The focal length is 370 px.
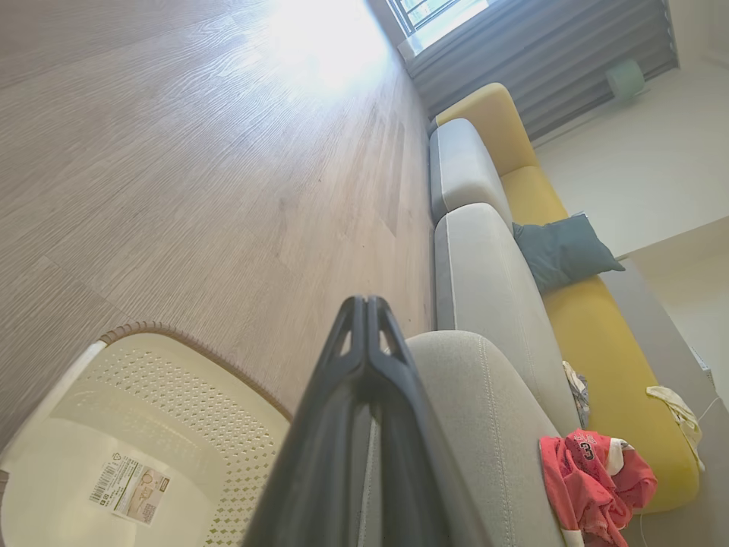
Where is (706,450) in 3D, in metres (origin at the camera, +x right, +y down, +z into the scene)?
(1.306, 0.681, 1.349)

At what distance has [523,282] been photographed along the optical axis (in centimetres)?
145.7

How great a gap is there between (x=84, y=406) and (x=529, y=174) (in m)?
2.913

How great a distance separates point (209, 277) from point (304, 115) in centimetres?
76.6

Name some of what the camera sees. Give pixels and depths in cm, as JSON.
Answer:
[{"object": "teal pillow", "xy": [564, 246], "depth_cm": 190.1}, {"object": "seat", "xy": [492, 403], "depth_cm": 61.2}]

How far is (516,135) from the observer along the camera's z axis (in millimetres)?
2744

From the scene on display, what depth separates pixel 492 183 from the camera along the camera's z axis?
6.789ft

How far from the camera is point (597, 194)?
2646 mm

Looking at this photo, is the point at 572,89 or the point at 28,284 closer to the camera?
the point at 28,284

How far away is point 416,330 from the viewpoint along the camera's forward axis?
51.77 inches

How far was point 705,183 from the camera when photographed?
7.094ft

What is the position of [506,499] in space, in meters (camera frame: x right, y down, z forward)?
(0.190, 0.305, 0.499)

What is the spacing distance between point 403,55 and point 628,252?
8.051 ft

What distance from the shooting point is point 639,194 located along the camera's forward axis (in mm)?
2424

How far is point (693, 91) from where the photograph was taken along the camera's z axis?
8.951 ft

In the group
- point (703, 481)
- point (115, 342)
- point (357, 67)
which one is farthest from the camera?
point (357, 67)

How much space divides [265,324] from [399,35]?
329.8cm

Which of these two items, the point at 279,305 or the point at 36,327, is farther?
the point at 279,305
